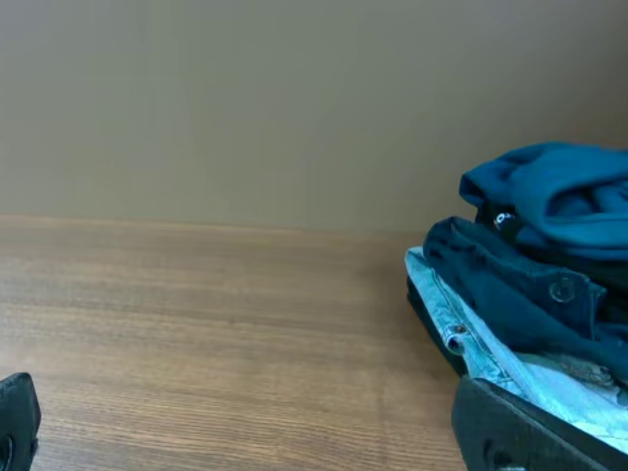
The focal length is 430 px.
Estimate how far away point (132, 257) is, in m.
0.547
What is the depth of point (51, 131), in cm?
61.2
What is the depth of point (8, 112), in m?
0.607
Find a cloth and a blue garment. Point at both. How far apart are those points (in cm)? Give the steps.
Cloth: pixel (532, 298), depth ≈ 30.0 cm
Blue garment: pixel (580, 192), depth ≈ 32.0 cm
Gap in the image plane ≈ 9.1 cm
Depth gap = 32.0 - 30.0 = 2.0 cm
Distance = sqrt(gap in the image plane^2 + depth gap^2) = sqrt(9.1^2 + 2.0^2) = 9.3 cm
